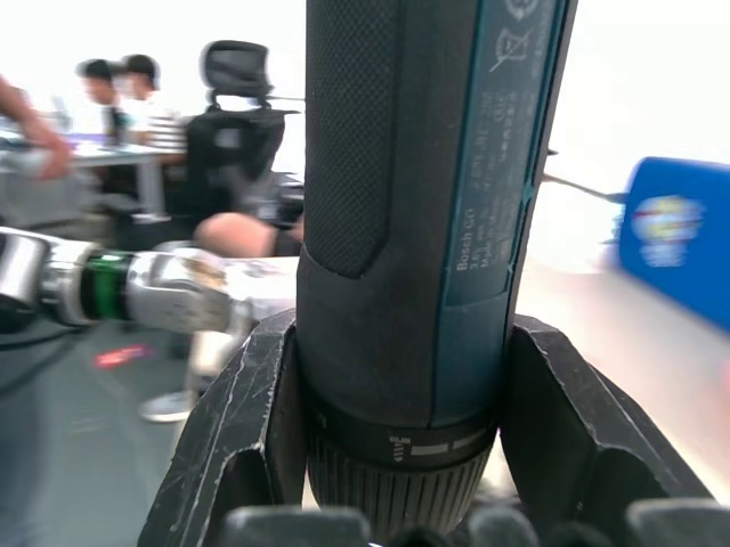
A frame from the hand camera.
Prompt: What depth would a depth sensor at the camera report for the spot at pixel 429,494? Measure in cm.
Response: Depth: 7.6 centimeters.

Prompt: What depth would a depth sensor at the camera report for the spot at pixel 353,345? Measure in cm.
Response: Depth: 6.6 centimeters.

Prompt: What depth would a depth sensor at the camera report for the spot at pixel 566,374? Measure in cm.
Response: Depth: 6.5 centimeters.

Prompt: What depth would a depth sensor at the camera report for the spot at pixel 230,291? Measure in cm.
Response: Depth: 32.6 centimeters.

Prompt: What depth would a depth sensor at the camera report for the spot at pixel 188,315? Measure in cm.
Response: Depth: 31.9 centimeters.

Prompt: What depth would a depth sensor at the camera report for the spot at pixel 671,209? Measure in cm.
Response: Depth: 63.1 centimeters.

